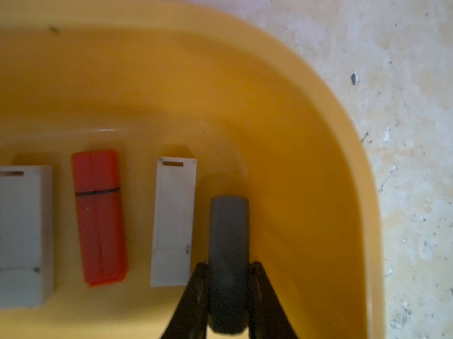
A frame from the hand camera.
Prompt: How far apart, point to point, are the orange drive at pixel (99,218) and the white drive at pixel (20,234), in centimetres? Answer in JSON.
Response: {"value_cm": 3.0}

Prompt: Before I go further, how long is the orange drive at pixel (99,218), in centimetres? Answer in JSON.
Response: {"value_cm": 5.5}

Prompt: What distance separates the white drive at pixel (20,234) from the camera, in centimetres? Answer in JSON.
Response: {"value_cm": 8.5}

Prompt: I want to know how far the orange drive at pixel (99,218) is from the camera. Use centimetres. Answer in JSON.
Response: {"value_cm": 9.1}

